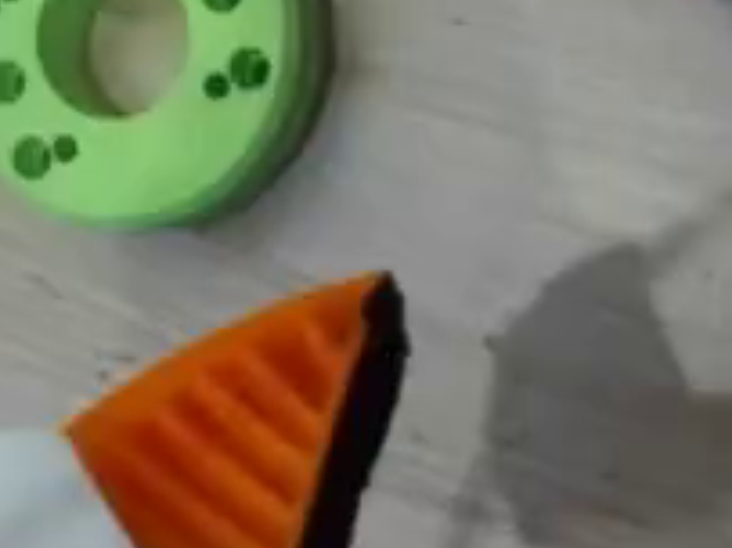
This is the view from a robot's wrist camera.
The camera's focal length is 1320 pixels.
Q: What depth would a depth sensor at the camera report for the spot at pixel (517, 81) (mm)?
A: Approximately 308 millimetres
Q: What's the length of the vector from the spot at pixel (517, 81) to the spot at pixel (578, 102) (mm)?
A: Approximately 16 millimetres
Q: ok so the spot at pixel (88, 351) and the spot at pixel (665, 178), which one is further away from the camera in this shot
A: The spot at pixel (88, 351)
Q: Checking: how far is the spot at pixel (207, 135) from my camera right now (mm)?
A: Approximately 314 millimetres
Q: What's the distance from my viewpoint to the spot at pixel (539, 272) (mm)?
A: Approximately 307 millimetres
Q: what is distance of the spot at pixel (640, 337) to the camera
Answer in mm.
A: Approximately 299 millimetres
